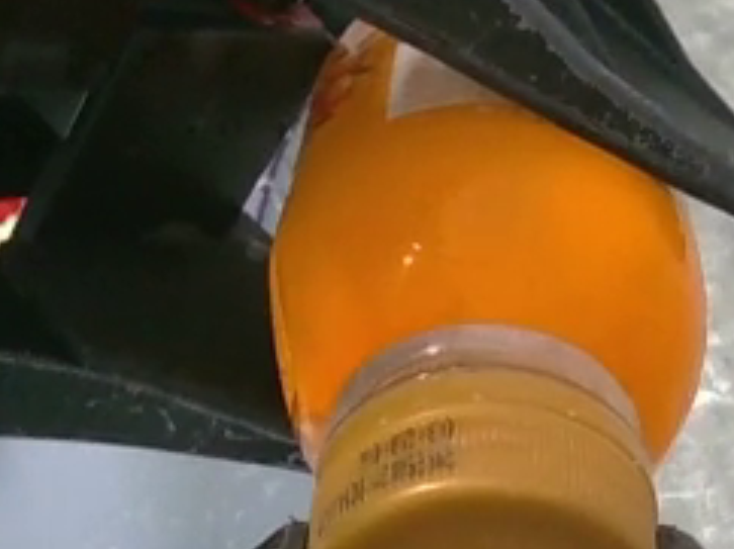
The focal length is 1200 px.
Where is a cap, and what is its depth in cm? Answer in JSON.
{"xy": [483, 508], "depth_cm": 11.9}
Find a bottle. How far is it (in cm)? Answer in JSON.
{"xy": [489, 307], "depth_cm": 14.0}
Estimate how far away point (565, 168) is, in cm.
15.0
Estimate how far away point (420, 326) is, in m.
0.14
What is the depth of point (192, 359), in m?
0.18
